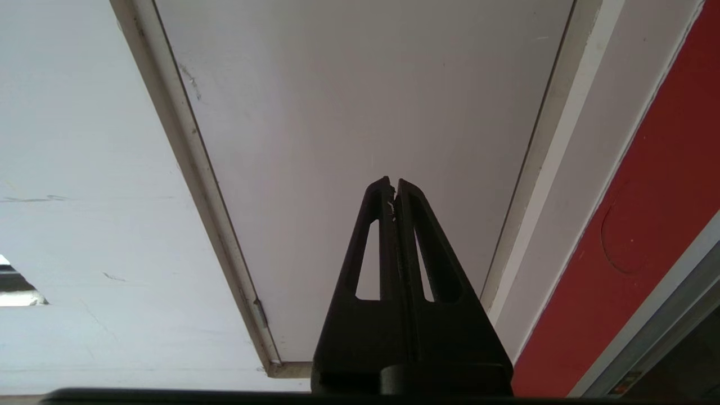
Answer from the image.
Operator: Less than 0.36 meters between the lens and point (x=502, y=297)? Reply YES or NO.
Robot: NO
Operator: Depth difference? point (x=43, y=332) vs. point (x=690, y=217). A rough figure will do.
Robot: ~0.46 meters
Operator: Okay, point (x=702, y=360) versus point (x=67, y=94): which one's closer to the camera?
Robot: point (x=67, y=94)
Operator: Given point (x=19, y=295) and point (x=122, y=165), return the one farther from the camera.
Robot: point (x=19, y=295)
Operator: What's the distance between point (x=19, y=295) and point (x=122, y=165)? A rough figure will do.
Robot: ~0.51 meters
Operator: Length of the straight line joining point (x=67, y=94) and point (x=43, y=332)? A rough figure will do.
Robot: ~0.72 meters
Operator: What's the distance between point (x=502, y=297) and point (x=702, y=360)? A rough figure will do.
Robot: ~0.32 meters
